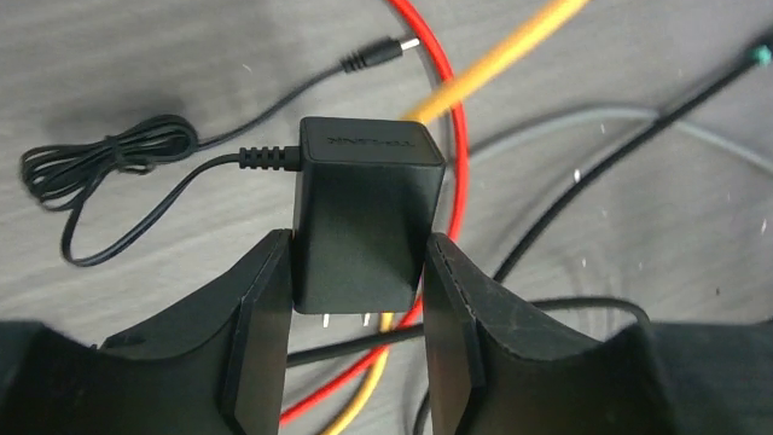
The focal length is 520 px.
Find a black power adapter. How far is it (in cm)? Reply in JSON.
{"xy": [372, 162], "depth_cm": 12.2}
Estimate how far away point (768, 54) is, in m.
0.30
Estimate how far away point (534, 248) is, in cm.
30.4
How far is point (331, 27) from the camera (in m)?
0.22
